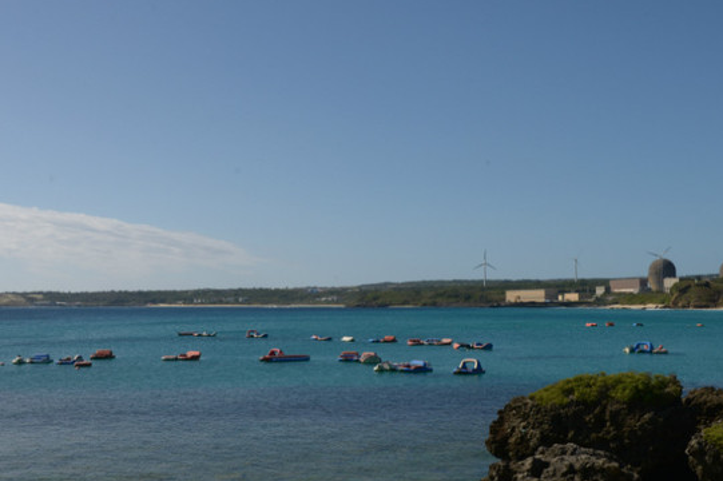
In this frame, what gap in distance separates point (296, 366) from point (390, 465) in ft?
160

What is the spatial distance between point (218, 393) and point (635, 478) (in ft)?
131

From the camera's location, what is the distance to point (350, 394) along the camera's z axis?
50282 millimetres

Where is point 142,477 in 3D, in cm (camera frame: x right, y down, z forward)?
(-793, 863, 2688)

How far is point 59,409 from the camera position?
150ft

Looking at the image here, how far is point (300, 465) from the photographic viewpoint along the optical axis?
2813 cm

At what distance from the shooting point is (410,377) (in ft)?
205

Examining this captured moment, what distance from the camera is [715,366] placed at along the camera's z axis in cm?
6815

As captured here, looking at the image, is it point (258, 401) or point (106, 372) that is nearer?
point (258, 401)

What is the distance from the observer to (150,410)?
146 ft

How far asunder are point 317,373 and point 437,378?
42.1ft

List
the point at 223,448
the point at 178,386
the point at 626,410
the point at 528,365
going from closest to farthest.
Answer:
the point at 626,410 → the point at 223,448 → the point at 178,386 → the point at 528,365

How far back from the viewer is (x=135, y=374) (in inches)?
2727

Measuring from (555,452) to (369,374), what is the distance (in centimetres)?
4898

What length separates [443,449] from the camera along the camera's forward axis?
99.5ft

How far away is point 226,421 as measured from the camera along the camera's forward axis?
130 feet

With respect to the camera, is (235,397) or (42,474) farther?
(235,397)

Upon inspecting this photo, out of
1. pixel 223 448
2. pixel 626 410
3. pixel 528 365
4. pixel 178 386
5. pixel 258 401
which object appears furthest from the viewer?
pixel 528 365

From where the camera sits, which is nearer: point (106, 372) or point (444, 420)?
point (444, 420)

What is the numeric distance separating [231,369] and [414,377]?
20627 mm

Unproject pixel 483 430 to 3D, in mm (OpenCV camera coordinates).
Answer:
(5690, 8931, 34249)

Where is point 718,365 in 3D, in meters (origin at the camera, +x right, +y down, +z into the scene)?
(34.08, 11.99, 69.49)

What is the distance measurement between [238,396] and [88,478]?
24.3m
